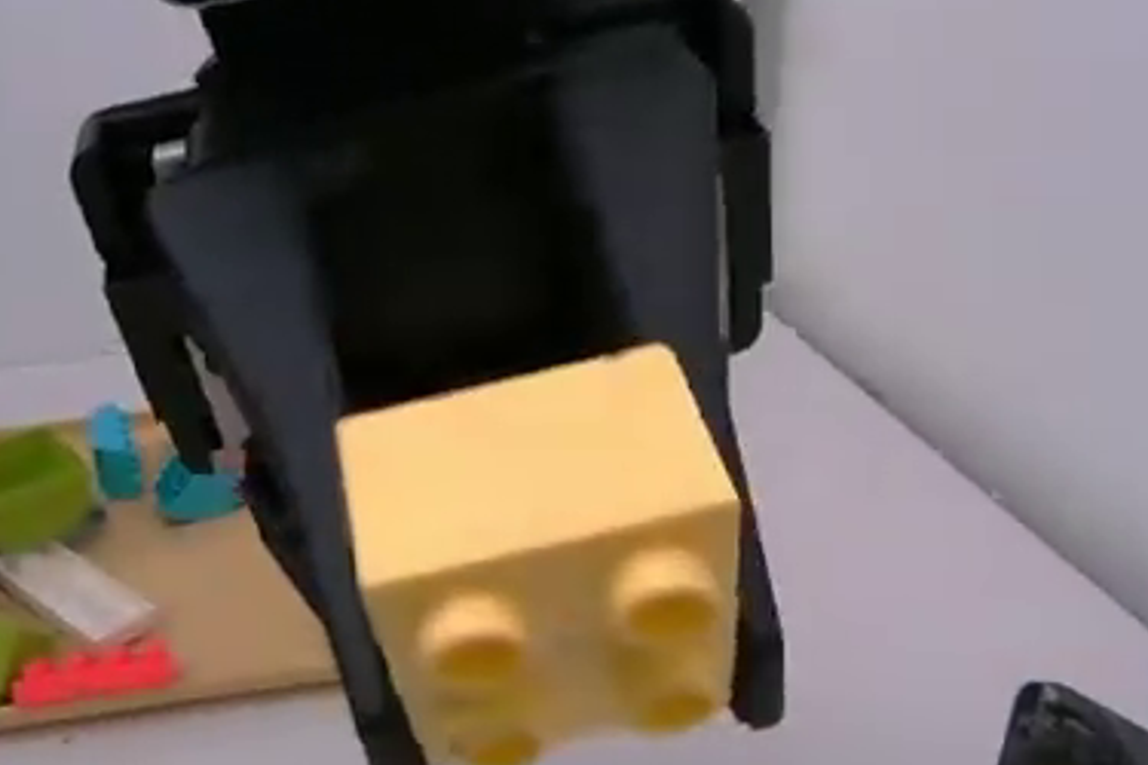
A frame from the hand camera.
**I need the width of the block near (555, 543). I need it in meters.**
~0.032 meters.

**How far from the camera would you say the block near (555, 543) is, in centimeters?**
~10.1 centimeters.

